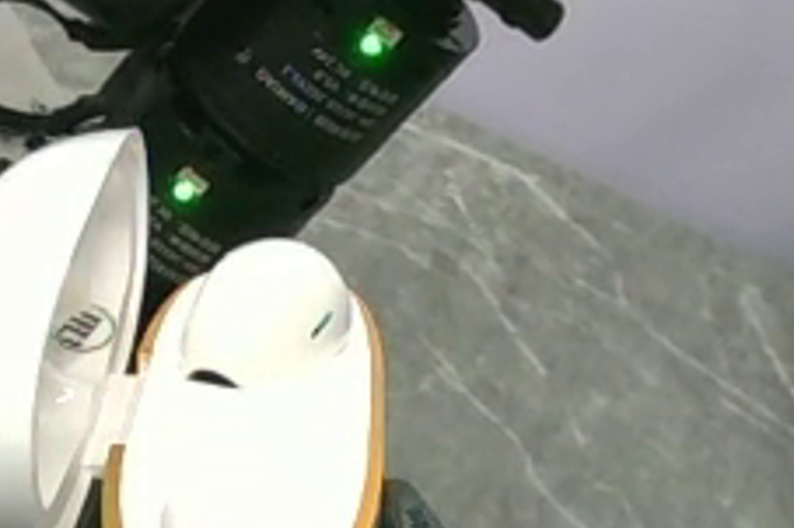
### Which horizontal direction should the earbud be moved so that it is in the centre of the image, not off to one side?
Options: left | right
right

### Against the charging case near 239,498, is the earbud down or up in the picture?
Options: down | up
up

